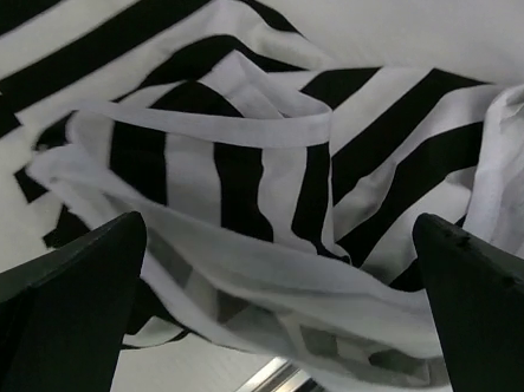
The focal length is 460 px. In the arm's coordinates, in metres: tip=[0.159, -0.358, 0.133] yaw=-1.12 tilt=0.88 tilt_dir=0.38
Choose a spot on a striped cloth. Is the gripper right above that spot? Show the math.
Striped cloth: pixel (55, 18)
Spot straight below the gripper: (276, 218)
Gap right in the image ~ -0.116 m
Gap up in the image ~ 0.100 m
Image right, in the arm's axes = (cos(yaw), sin(yaw)) = (cos(-1.12), sin(-1.12)) = (0.436, -0.900)
Image up, in the arm's axes = (-sin(yaw), cos(yaw)) = (0.900, 0.436)
Move = gap right * image right + gap up * image up = -0.116 * (0.436, -0.900) + 0.100 * (0.900, 0.436) = (0.039, 0.148) m
New position = tip + move = (0.159, -0.358) + (0.039, 0.148) = (0.198, -0.210) m
Distance to move = sqrt(0.039**2 + 0.148**2) = 0.153 m
Lined up (within 0.02 m)? 0.153 >= 0.02, so no
